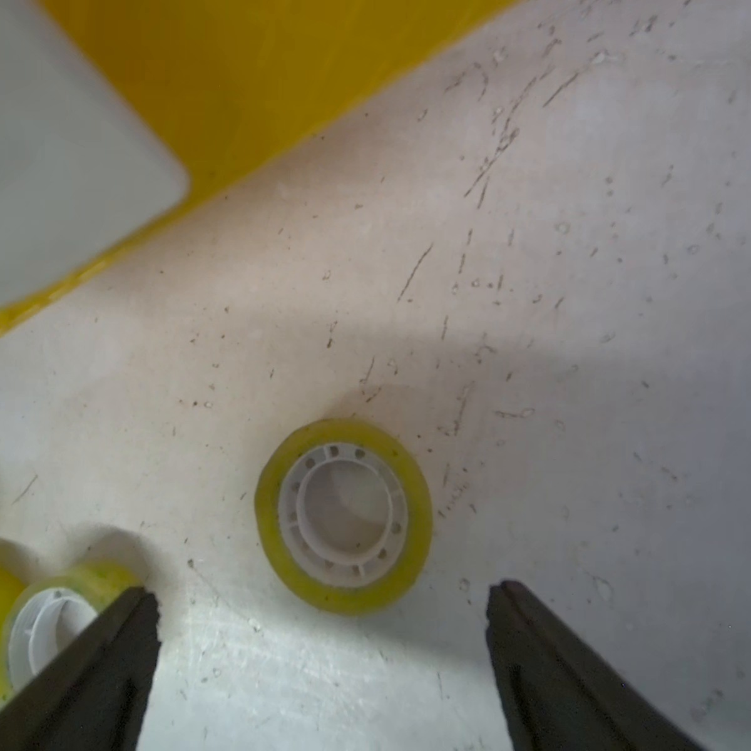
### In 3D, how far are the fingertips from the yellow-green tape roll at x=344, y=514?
3.7 centimeters

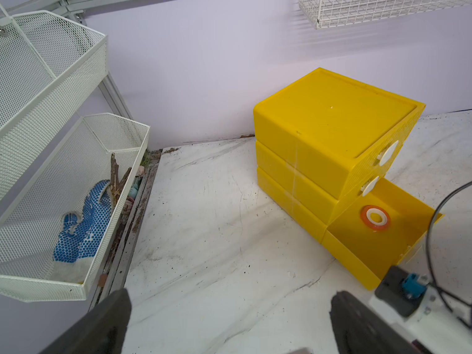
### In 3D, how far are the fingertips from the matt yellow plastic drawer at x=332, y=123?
31.7 centimeters

